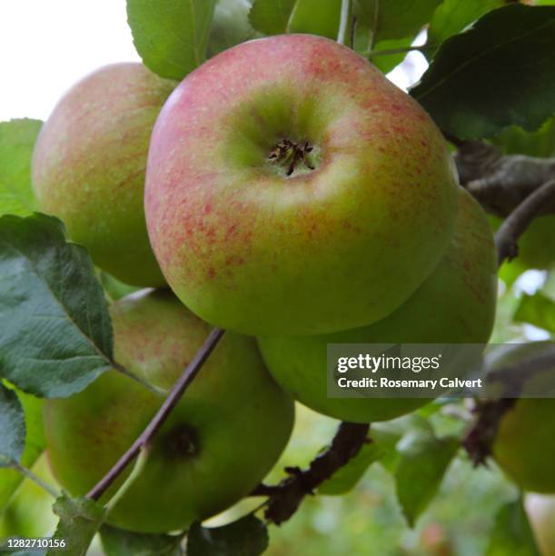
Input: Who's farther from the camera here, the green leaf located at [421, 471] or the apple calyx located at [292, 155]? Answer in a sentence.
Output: Given the green leaf located at [421, 471] and the apple calyx located at [292, 155], the farther one from the lens is the green leaf.
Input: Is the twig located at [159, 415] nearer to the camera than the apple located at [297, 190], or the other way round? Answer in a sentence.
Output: In the comparison between the apple located at [297, 190] and the twig located at [159, 415], the closer to the camera is the apple.
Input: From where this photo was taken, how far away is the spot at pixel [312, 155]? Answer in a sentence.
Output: In camera coordinates, the spot at pixel [312, 155] has a depth of 33.4 centimetres.
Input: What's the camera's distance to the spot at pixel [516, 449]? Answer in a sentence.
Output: From where the picture was taken, the spot at pixel [516, 449] is about 55.8 centimetres away.
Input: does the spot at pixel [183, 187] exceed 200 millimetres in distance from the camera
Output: yes
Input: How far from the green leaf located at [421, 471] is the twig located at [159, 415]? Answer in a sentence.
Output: A string stretched from the twig located at [159, 415] to the green leaf located at [421, 471] would measure 19.0 centimetres.
